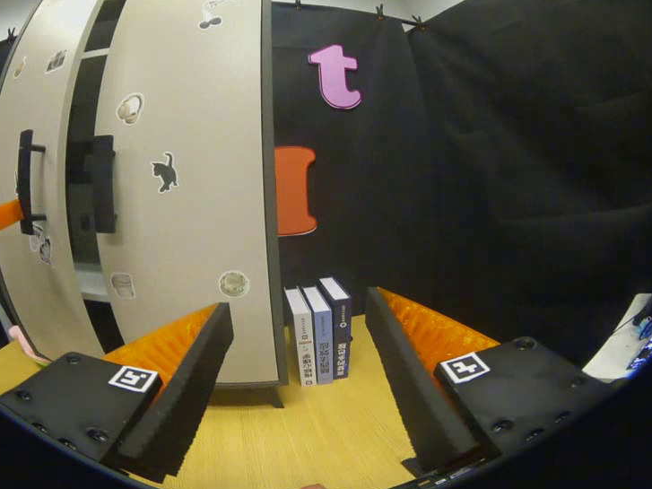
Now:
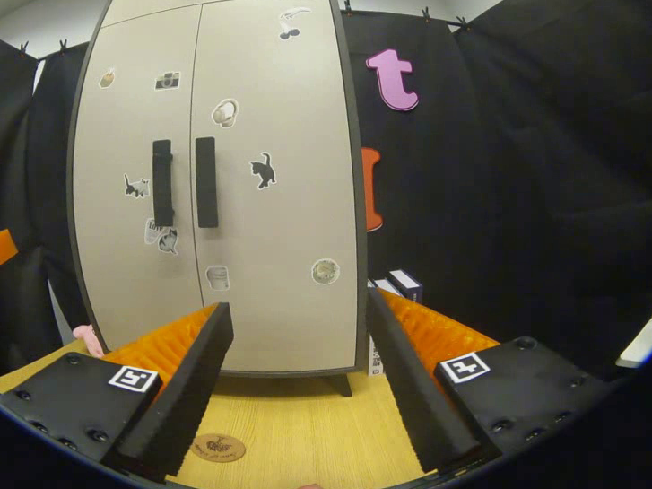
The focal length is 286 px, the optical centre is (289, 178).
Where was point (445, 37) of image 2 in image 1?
[397, 35]
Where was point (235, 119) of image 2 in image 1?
[139, 115]
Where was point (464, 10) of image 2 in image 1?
[422, 9]
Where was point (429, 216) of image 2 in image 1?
[365, 219]
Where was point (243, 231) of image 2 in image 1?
[144, 237]
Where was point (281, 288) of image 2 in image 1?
[188, 299]
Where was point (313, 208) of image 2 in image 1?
[218, 215]
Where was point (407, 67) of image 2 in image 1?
[352, 64]
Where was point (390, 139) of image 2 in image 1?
[327, 138]
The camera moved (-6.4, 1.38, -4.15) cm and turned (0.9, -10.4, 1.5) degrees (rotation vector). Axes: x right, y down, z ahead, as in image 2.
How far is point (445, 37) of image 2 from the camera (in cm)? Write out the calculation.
Same point in image 1: (397, 35)
Lens distortion: too large to triangulate
Depth by eye ≈ 97.3 cm
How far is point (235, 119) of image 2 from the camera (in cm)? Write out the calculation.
Same point in image 1: (139, 115)
Lens distortion: too large to triangulate
Depth by eye ≈ 45.1 cm
